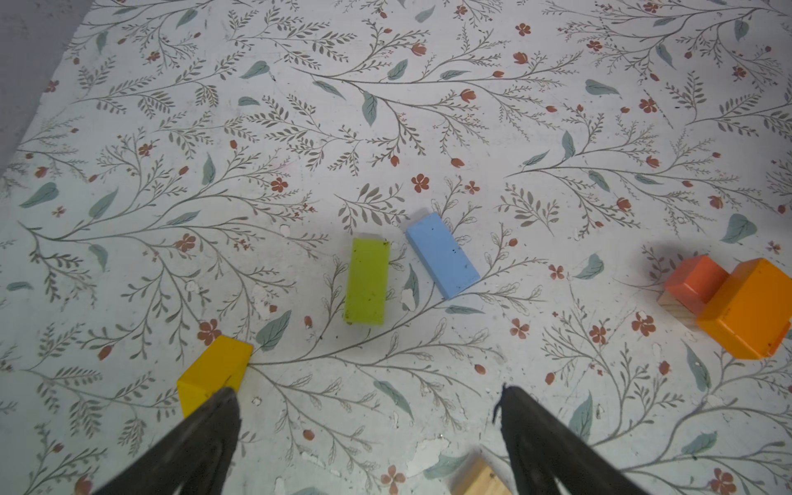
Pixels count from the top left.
[request] To make the yellow block at x=215, y=372 bump the blue block at x=441, y=255 by a sideways shove, should the shove go rightward or leftward, as the camera sees it?
[reply] rightward
[request] Moving the center of a region of interest from the green block at x=367, y=283 over to the yellow block at x=215, y=372, is the horizontal move to the right or left?
[reply] left
[request] If a banner gradually covered the image from the bottom up, which of the green block at x=367, y=283 or the yellow block at x=215, y=372 would be hidden first?
[reply] the yellow block
